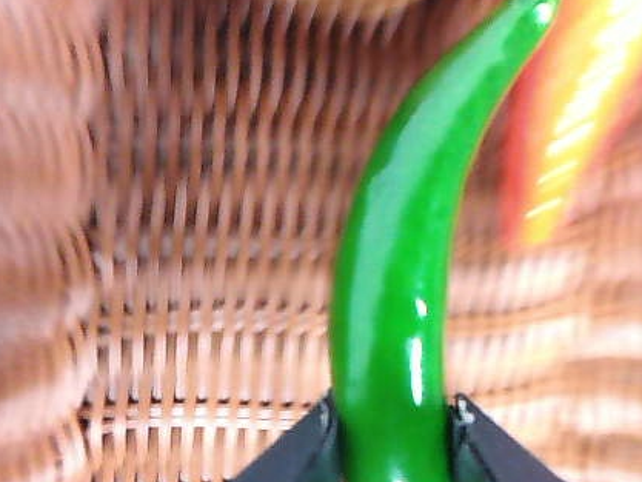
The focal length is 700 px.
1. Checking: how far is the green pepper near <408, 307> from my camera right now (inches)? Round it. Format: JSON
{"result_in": 4}
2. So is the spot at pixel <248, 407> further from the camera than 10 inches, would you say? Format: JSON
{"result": false}
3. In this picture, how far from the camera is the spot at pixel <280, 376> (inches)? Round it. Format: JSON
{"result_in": 7}
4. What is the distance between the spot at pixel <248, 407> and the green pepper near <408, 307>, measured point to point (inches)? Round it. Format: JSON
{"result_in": 3}
